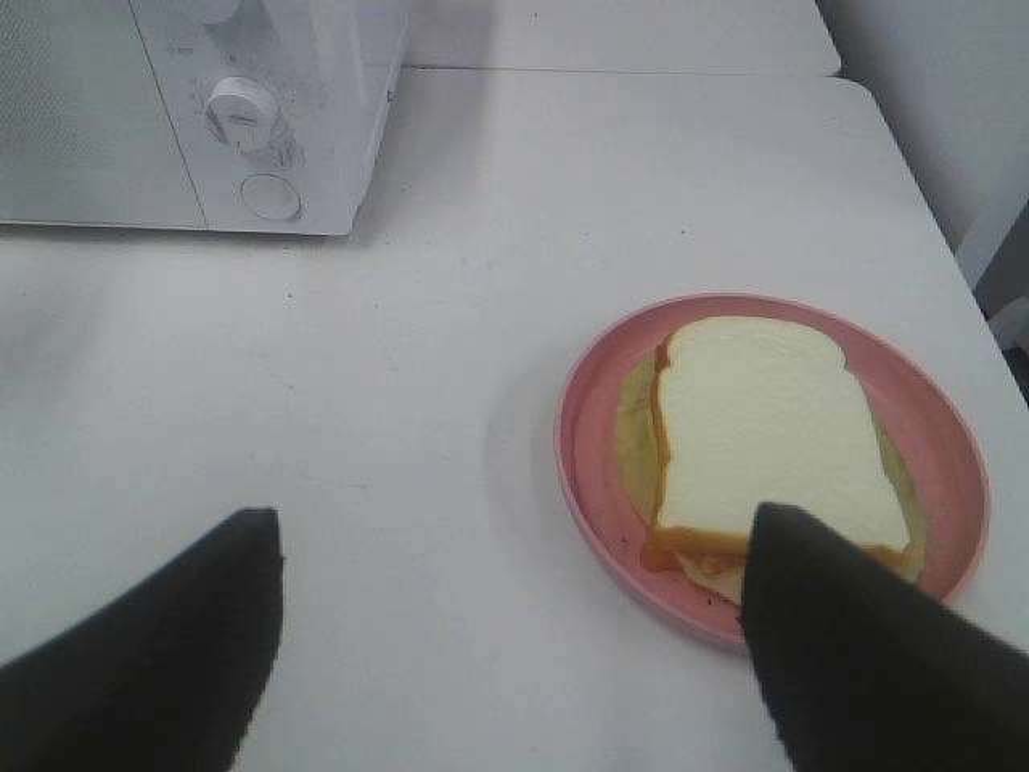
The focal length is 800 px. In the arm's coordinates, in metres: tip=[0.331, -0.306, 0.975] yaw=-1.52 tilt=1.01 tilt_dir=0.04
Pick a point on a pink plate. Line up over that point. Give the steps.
Pink plate: at (934, 441)
Spot straight below the gripper: below the picture
Gap right in the picture ≈ 0.225 m
Gap up in the picture ≈ 0.163 m
Picture right, in the arm's axes = (cos(yaw), sin(yaw)) = (cos(-1.52), sin(-1.52)) = (0.051, -0.999)
Picture up, in the arm's axes = (-sin(yaw), cos(yaw)) = (0.999, 0.051)
Move = gap right · picture right + gap up · picture up = 0.225 · (0.051, -0.999) + 0.163 · (0.999, 0.051) = (0.174, -0.216) m
New position = tip + move = (0.331, -0.306) + (0.174, -0.216) = (0.505, -0.522) m
Distance to move = √(0.174² + (-0.216)²) = 0.277 m
Already lined up (within 0.02 m)? 0.277 ≥ 0.02, so no
